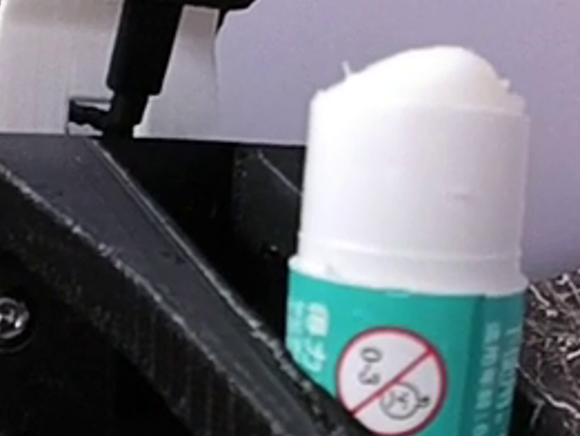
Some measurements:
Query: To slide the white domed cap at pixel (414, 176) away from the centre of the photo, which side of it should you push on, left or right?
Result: left
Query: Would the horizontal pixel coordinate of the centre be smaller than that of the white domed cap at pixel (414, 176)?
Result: yes
